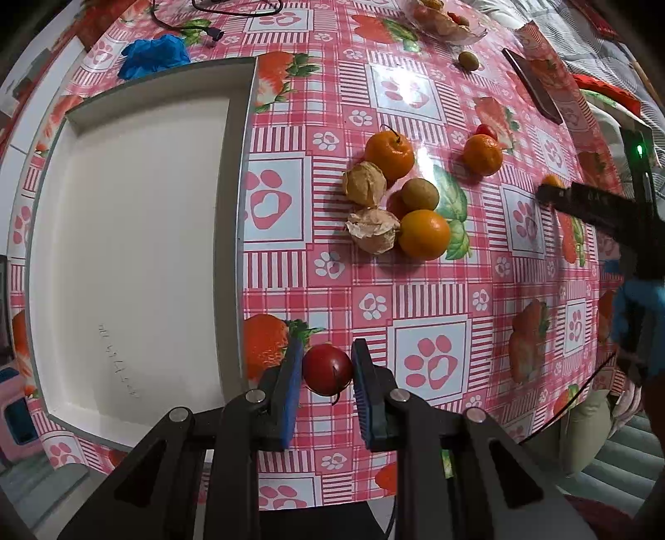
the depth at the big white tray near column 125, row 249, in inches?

5.7 inches

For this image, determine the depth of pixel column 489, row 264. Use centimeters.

18.9 centimeters

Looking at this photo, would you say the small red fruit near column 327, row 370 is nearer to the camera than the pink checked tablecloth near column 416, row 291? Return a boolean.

True

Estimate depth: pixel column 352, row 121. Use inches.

6.9 inches

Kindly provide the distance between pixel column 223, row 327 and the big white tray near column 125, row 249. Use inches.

3.9 inches

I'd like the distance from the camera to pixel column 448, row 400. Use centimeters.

18.0 centimeters

